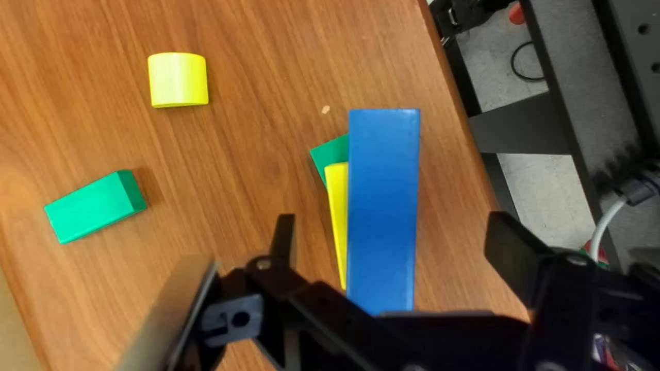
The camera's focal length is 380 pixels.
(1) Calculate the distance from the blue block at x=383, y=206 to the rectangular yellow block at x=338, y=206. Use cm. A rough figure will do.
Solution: 3 cm
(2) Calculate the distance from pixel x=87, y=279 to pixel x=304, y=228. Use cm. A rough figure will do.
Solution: 17 cm
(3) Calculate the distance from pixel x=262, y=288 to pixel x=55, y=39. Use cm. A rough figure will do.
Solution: 27 cm
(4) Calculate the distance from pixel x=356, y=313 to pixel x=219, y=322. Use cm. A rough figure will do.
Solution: 5 cm
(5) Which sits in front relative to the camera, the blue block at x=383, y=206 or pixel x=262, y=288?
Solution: pixel x=262, y=288
